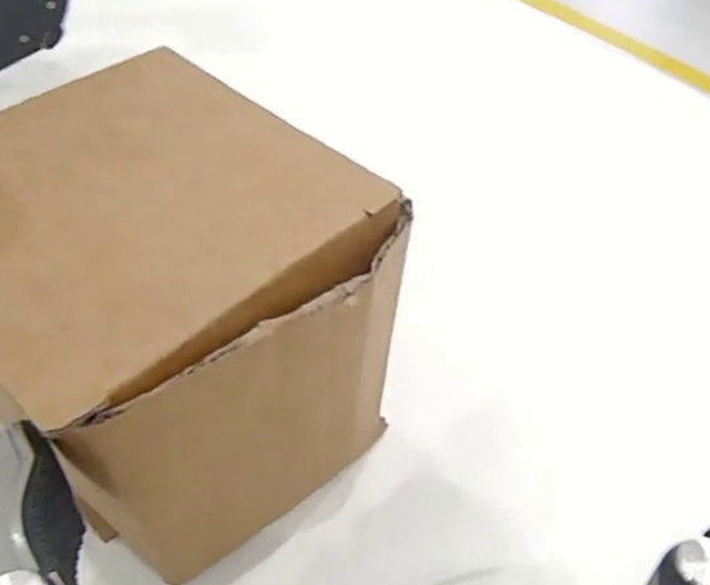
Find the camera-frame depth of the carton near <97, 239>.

112 mm

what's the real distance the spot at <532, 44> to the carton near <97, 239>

304 mm

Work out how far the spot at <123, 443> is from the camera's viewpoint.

96 mm

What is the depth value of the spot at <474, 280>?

234 mm

